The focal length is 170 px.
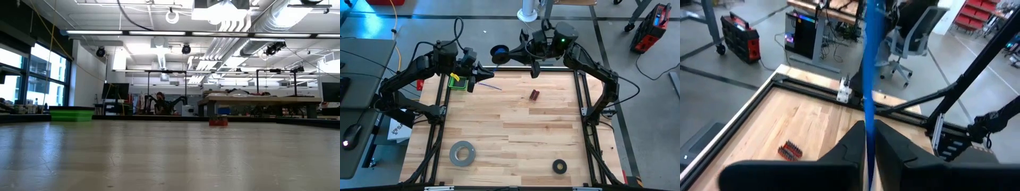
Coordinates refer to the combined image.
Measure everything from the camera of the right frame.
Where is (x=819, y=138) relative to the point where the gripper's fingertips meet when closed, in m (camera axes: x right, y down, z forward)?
(-0.125, 0.130, 0.504)

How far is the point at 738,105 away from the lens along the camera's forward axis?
5.104 feet

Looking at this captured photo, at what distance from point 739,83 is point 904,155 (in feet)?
6.811

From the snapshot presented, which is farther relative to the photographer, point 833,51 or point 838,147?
point 833,51

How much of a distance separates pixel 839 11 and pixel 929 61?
8.025 feet

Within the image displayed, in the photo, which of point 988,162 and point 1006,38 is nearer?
point 1006,38

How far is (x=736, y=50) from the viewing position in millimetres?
2056

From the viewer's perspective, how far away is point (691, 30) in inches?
88.98

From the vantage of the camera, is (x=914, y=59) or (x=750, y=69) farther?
(x=914, y=59)

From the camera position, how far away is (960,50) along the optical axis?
493.0 cm

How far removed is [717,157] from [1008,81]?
516.2 cm

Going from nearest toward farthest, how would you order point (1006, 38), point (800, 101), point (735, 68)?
1. point (1006, 38)
2. point (800, 101)
3. point (735, 68)

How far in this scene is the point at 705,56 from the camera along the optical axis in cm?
194.9

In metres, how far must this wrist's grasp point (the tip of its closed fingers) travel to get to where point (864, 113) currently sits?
0.672

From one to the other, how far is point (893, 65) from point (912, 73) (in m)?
0.406

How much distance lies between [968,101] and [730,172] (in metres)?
3.328

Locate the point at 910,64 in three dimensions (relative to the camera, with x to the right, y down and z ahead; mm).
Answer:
(1139, -629, 3274)

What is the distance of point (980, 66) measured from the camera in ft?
1.943

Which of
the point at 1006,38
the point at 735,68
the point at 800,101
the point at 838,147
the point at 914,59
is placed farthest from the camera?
the point at 914,59

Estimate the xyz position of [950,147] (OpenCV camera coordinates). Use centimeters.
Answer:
(49.3, 25.4, 85.0)

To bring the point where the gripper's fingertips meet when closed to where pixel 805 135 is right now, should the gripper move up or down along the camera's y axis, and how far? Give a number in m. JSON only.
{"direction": "down", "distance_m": 0.117}

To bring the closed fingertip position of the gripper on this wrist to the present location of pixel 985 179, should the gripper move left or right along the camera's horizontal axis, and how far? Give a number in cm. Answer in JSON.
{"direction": "right", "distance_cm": 1.8}

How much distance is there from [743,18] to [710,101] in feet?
6.885

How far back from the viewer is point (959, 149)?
848mm

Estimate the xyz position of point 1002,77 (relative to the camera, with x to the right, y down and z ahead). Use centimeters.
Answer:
(351.5, -45.7, 394.2)

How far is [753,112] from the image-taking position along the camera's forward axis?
62.5 centimetres

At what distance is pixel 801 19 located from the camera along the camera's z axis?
2.213 m
